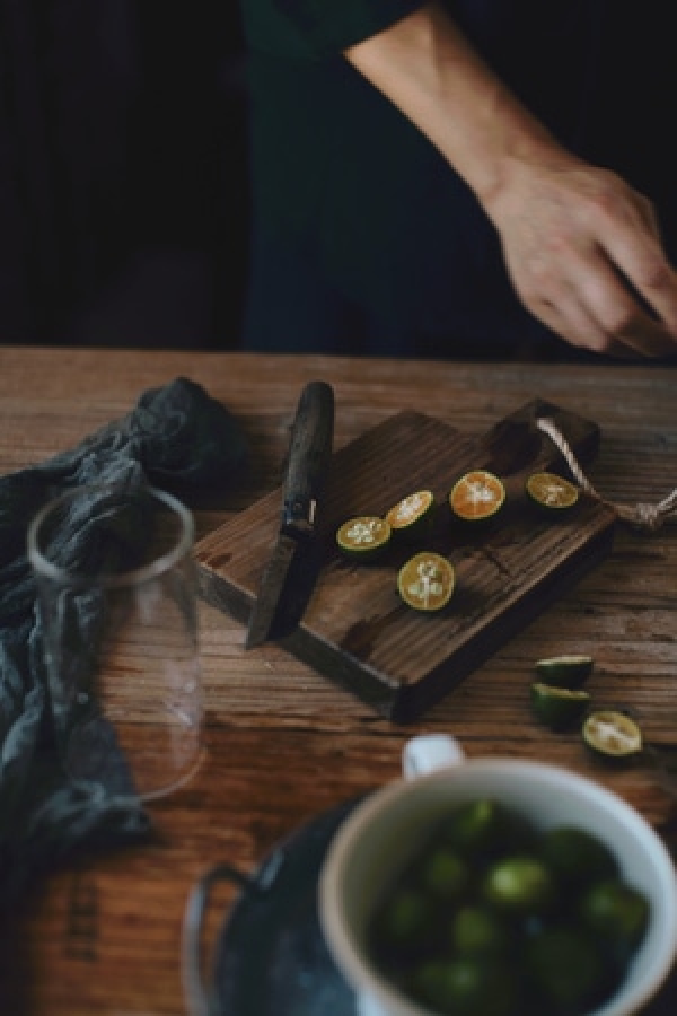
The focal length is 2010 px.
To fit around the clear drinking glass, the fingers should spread 0.074 m.
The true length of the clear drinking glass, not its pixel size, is 0.151 m.
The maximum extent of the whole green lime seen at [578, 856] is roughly 0.033 m.
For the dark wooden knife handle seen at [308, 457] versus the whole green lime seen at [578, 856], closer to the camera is the whole green lime.
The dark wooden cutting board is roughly 0.132 m across.
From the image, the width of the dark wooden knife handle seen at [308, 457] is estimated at 0.021 m.
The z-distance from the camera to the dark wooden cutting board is 1.043 m.
